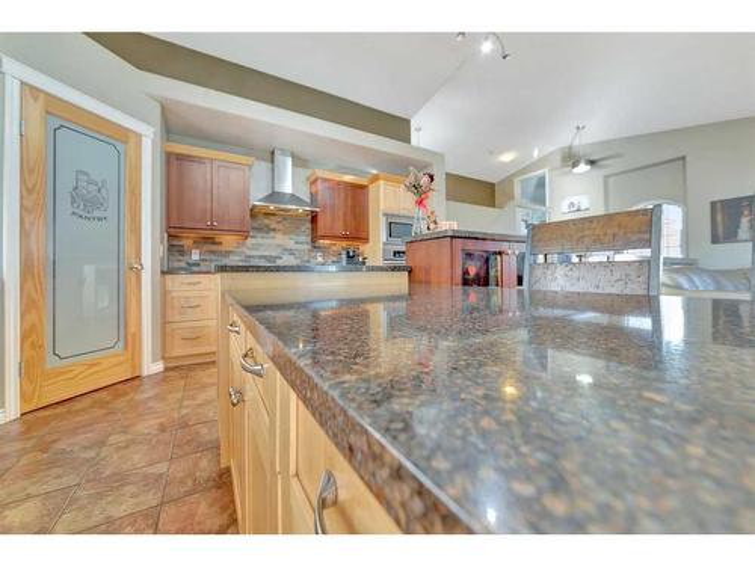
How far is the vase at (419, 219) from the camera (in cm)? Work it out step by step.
Opposite edges: (419, 207), (419, 235)
Actual span ≈ 19.7 cm
Span in pixels = 235 − 207 = 28 px
Focal length ≈ 320 px
Distance = focal length × actual span / span in pixels = 320 × 19.7 / 28 = 225.1 cm
